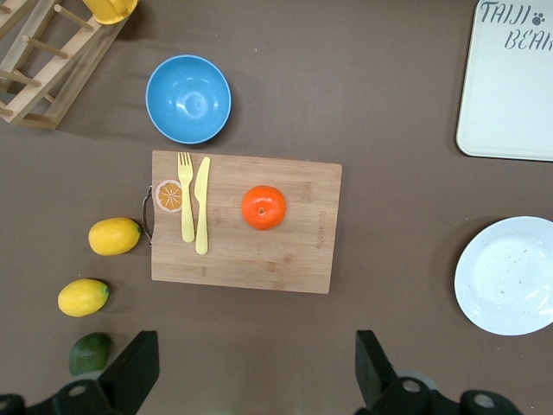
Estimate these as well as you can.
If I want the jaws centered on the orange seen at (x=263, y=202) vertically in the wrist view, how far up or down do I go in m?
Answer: 0.043 up
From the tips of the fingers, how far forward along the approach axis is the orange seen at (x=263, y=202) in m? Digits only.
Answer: 0.376
